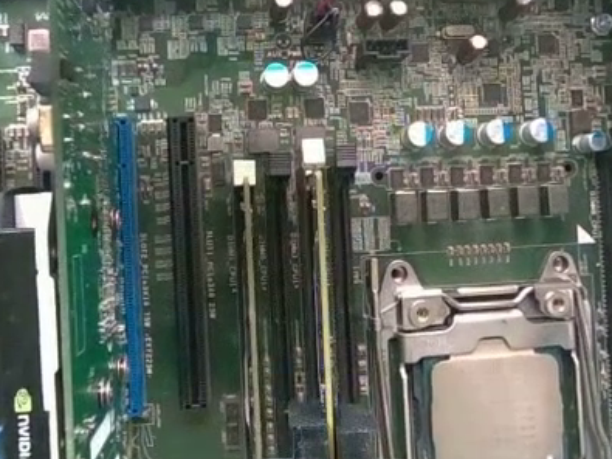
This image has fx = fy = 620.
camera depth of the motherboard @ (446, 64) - 206 mm
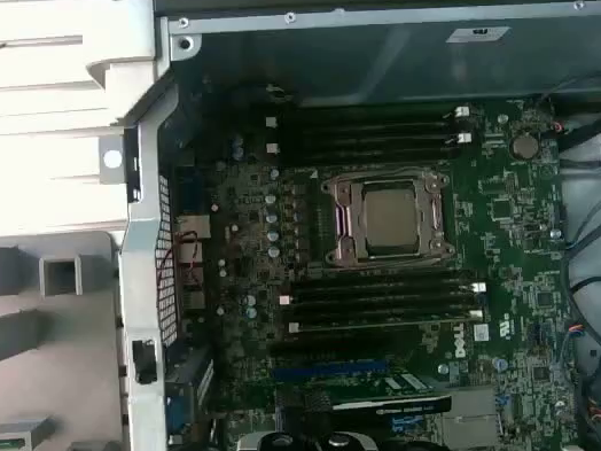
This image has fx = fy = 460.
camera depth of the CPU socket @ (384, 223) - 359 mm
